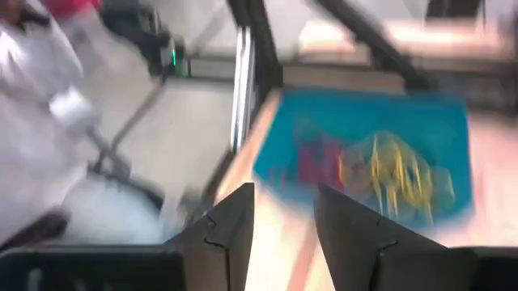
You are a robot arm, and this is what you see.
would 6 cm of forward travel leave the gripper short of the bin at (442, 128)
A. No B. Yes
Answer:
B.
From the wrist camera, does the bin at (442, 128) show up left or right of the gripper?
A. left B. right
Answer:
B.
